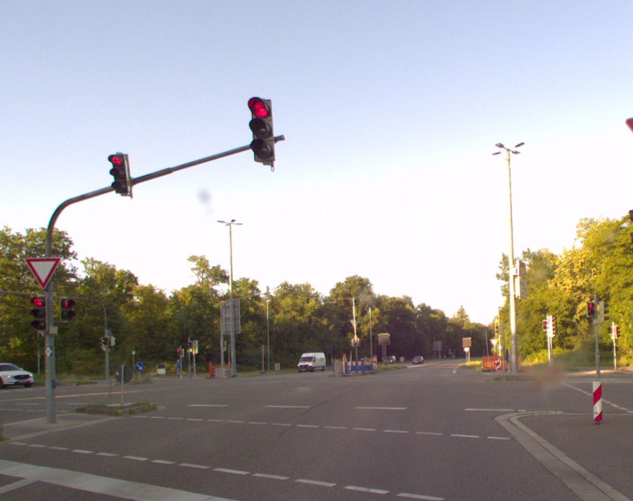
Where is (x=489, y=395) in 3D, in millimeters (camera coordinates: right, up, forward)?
(5238, -4271, 15130)

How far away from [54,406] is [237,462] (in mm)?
15169

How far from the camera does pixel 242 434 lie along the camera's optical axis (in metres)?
10.1

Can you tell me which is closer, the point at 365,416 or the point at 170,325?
the point at 365,416

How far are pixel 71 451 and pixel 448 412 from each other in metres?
7.43

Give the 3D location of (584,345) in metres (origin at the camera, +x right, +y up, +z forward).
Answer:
(28.01, -9.42, 51.11)

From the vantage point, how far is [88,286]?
80613mm

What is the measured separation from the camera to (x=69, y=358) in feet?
220

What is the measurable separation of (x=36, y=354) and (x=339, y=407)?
64334mm

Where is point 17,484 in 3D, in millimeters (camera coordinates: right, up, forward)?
(-3605, -2862, 6975)

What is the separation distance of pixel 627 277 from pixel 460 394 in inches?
1518

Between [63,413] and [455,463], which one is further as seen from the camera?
[63,413]

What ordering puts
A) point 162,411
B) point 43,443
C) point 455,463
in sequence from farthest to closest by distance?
point 162,411 > point 43,443 > point 455,463

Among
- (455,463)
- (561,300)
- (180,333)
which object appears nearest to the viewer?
(455,463)

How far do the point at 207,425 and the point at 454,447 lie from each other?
6.21m

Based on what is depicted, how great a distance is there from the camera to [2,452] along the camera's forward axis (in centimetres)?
963

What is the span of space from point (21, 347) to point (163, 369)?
18.2 metres

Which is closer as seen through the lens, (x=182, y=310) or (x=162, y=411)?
(x=162, y=411)

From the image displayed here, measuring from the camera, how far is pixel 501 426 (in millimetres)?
9332

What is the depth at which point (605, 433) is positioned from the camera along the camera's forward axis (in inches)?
310

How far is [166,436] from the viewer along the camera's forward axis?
10473 millimetres

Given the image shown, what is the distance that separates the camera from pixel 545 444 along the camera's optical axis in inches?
289

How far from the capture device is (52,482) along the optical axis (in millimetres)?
6880
